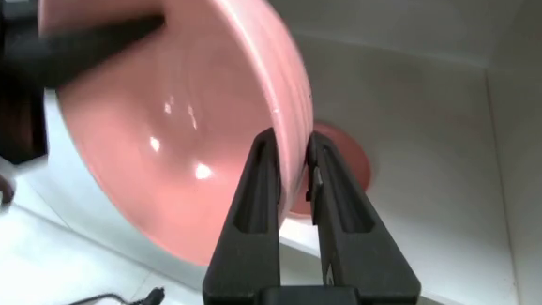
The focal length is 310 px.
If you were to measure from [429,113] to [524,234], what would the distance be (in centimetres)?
20.4

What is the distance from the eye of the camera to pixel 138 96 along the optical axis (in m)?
0.164

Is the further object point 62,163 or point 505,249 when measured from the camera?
point 62,163

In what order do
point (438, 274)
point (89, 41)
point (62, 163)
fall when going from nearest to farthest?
point (89, 41) → point (438, 274) → point (62, 163)

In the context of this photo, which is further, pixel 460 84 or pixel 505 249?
pixel 460 84

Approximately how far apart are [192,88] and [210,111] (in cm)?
1.5

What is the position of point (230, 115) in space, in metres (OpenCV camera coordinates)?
(-0.021, -0.018, 0.156)

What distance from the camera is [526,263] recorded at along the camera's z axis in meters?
0.308

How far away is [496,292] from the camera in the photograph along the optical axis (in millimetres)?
295

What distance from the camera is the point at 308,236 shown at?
35.2 cm

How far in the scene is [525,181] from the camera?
362mm

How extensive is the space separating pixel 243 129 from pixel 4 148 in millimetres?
99

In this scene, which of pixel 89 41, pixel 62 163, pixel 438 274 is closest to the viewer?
pixel 89 41

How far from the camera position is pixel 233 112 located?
154 mm

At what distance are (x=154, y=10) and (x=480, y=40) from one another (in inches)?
23.73

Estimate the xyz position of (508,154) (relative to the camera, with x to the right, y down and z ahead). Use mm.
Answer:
(307, 2, 391)

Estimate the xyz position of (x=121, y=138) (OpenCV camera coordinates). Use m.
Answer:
(-0.082, -0.008, 0.167)

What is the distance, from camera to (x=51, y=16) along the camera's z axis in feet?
0.403

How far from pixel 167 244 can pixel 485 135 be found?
43.9 cm

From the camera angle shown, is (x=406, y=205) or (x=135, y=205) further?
(x=406, y=205)

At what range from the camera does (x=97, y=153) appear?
162 millimetres

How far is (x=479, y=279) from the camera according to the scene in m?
0.304

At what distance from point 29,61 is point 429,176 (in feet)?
1.298
